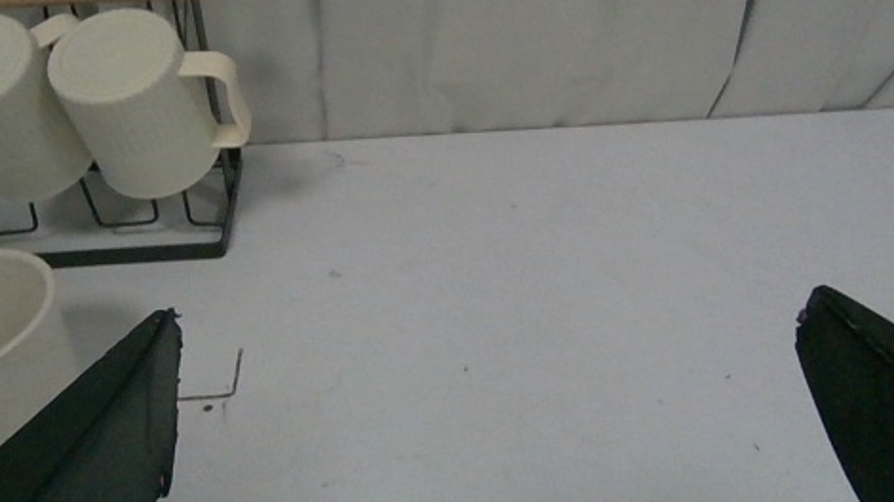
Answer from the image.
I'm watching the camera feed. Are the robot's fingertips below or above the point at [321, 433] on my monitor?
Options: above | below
above
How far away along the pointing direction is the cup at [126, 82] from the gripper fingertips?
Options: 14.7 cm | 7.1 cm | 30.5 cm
30.5 cm
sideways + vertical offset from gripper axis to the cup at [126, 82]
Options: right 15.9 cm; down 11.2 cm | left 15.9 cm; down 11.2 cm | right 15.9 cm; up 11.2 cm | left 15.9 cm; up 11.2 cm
left 15.9 cm; down 11.2 cm
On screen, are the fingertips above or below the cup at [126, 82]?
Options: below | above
below
